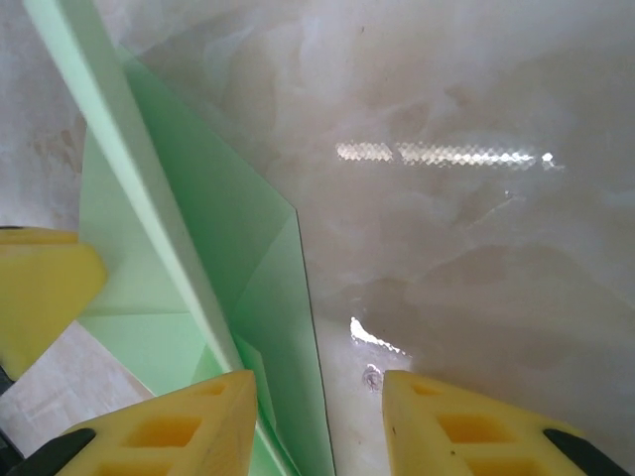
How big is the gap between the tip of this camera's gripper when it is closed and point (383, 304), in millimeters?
26

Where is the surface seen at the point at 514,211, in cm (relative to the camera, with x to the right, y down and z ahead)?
(3.9, -0.6, 7.7)

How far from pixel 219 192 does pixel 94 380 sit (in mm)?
161

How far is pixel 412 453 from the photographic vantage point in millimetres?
67

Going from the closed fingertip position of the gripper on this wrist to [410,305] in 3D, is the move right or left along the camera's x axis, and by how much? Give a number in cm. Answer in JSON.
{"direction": "right", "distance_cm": 2.2}

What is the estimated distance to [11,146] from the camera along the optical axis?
22.1 cm

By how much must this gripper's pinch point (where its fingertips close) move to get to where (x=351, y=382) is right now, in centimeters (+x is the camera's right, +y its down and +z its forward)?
(0.9, 0.4, 1.6)

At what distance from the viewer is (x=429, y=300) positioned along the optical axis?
0.299 ft

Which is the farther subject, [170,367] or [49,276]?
[170,367]

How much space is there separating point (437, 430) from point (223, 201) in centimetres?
9.1

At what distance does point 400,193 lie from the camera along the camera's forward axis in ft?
0.30

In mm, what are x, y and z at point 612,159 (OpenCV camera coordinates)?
(51, -14, 66)

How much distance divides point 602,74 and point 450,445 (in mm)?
66

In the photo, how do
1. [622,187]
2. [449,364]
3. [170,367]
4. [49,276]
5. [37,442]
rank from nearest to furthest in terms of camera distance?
[622,187] → [449,364] → [49,276] → [170,367] → [37,442]

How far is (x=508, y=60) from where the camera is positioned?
0.238ft

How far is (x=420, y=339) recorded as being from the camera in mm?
94

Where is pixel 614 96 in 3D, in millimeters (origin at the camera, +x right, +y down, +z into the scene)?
(50, -24, 65)

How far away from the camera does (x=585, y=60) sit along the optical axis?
0.217 ft

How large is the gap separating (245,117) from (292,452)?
0.357 feet

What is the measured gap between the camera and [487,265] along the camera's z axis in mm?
82

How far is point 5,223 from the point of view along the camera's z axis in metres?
0.25

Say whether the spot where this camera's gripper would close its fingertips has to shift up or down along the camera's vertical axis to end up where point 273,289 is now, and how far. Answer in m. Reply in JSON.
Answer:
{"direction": "up", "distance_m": 0.021}

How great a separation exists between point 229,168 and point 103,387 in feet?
0.54

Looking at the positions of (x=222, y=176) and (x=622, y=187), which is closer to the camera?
(x=622, y=187)

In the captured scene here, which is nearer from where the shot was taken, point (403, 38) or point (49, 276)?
point (403, 38)

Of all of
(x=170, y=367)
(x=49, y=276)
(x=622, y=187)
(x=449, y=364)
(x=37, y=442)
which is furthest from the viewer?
(x=37, y=442)

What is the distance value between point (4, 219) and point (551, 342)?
0.31m
